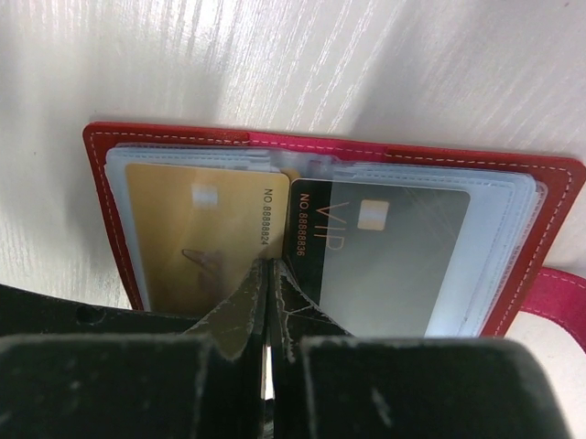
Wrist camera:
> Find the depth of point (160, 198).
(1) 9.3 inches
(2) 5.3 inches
2
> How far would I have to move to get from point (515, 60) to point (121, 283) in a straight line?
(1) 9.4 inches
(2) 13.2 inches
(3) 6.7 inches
3
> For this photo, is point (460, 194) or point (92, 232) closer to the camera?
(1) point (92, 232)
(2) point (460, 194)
2
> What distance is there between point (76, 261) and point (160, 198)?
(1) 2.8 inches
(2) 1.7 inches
1
